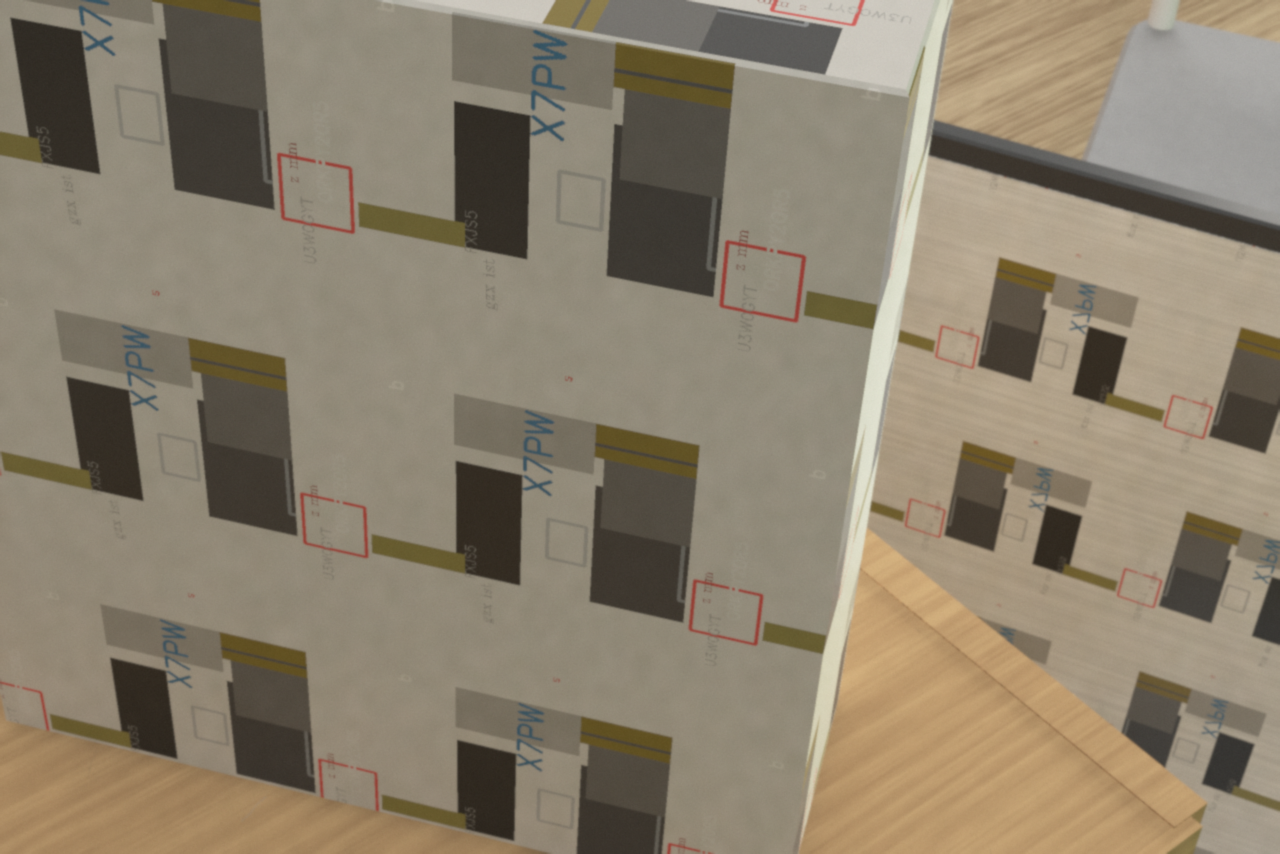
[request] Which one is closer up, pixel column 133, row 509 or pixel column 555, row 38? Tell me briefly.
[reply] Looks like pixel column 555, row 38.
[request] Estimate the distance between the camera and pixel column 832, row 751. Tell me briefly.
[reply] 19.6 inches, roughly.
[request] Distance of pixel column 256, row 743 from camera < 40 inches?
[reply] yes
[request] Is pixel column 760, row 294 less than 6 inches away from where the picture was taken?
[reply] no
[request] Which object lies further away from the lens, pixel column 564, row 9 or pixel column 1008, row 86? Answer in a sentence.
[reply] Pixel column 1008, row 86 is deeper.
